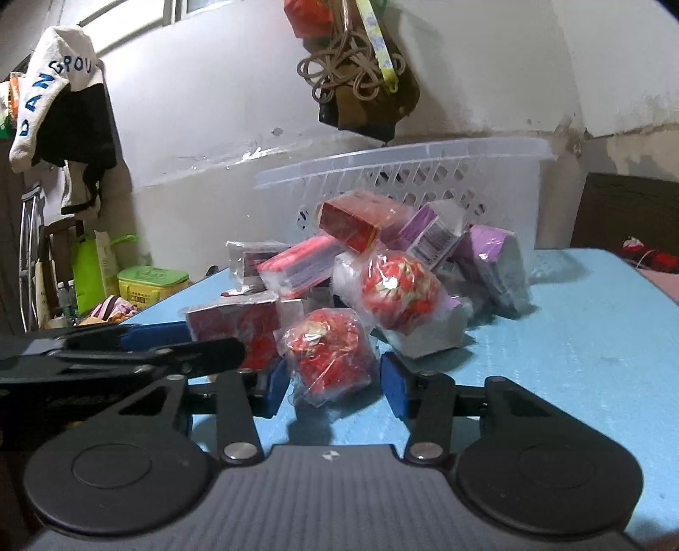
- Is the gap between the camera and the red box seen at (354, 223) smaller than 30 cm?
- yes
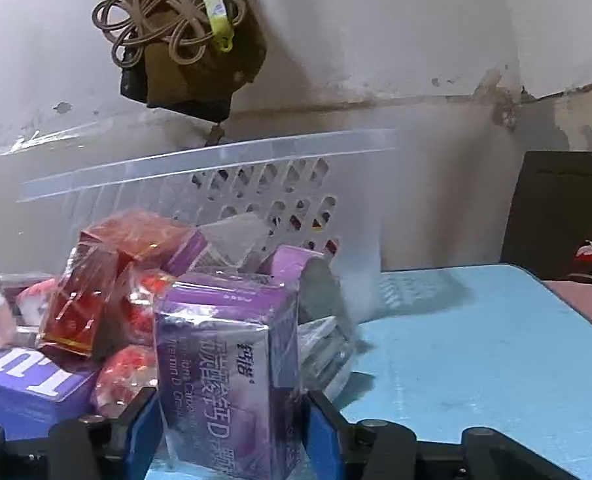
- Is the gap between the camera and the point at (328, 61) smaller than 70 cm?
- no
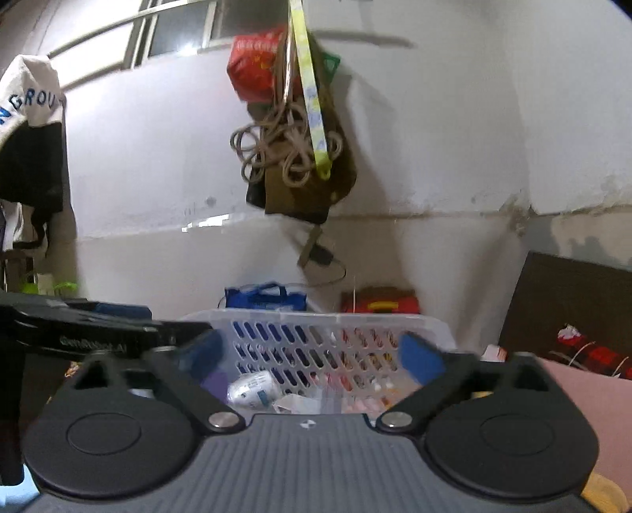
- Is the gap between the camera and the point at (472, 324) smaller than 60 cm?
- no
